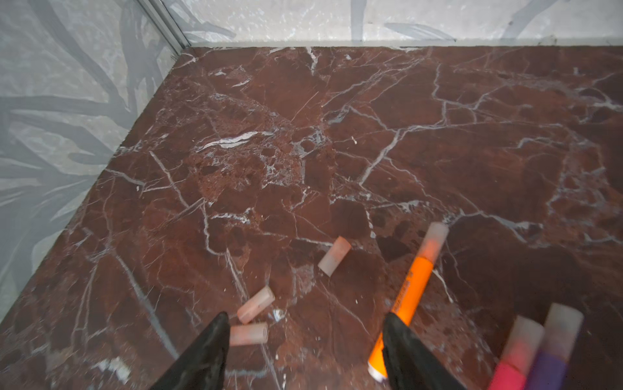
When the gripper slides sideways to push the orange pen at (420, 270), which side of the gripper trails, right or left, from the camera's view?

Left.

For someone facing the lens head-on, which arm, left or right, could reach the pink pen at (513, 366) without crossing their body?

Left.

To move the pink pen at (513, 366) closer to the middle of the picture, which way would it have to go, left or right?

Left.

